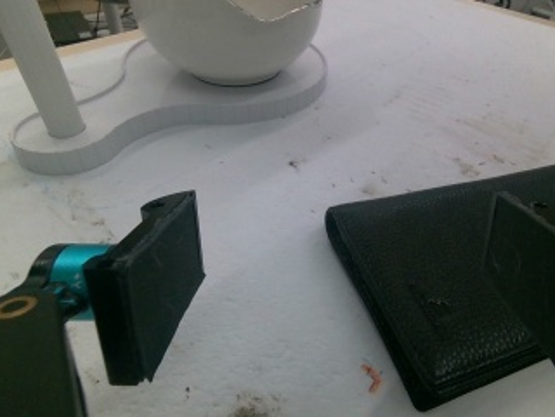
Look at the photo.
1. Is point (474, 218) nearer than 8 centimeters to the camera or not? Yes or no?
No
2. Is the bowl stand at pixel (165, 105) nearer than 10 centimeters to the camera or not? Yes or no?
No
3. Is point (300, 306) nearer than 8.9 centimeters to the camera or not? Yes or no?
No
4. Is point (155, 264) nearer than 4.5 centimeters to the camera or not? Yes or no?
No
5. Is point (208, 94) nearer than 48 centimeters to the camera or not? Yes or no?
Yes
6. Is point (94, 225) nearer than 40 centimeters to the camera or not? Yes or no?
Yes
